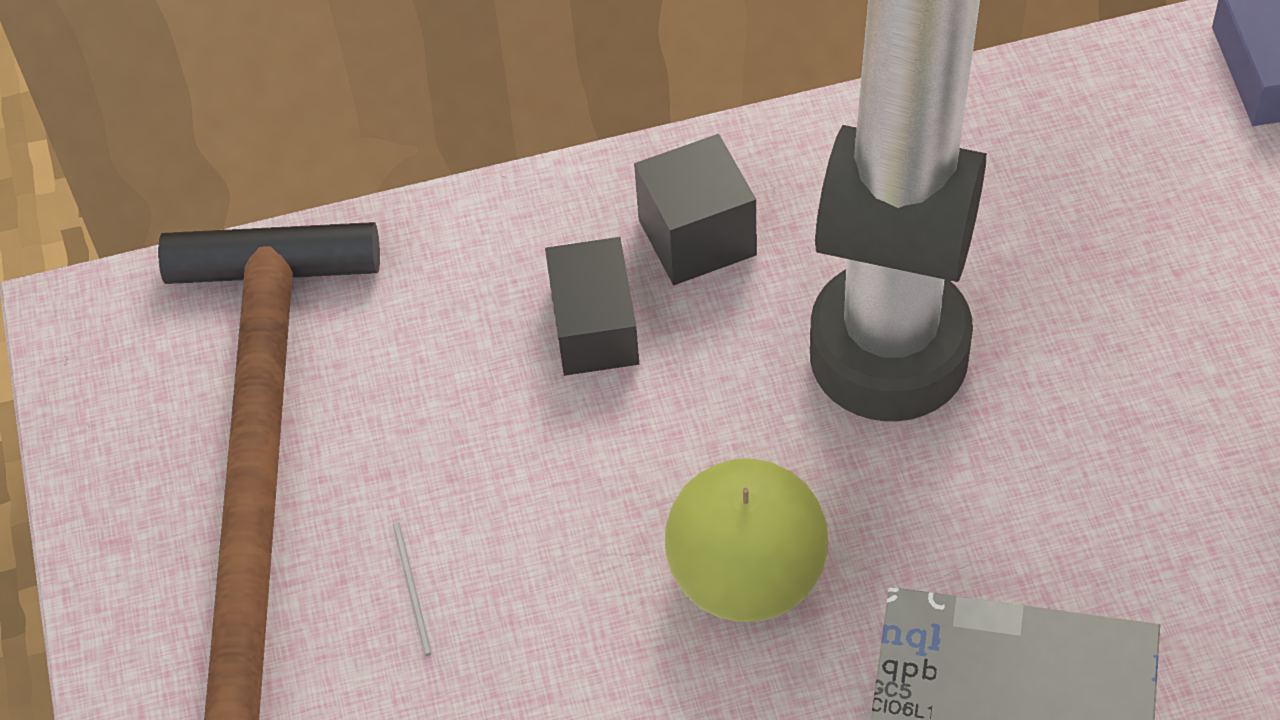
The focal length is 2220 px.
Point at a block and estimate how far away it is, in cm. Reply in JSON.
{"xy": [696, 209], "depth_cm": 110.9}
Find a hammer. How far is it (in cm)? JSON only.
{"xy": [256, 421], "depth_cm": 107.7}
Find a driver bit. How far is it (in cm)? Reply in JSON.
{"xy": [412, 589], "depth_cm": 104.6}
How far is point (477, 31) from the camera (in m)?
1.618
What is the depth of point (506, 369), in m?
1.118
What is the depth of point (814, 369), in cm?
109.7
